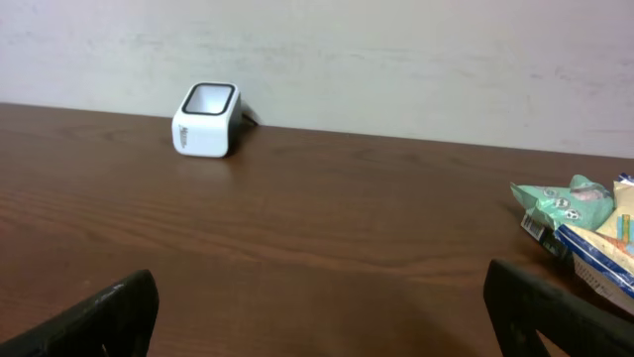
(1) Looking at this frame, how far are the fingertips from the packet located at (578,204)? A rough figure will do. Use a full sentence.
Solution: The packet located at (578,204) sits 38 centimetres from the gripper's fingertips.
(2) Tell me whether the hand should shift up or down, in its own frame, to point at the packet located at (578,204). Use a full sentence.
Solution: In gripper coordinates, pointing straight at the packet located at (578,204) requires the gripper to move down.
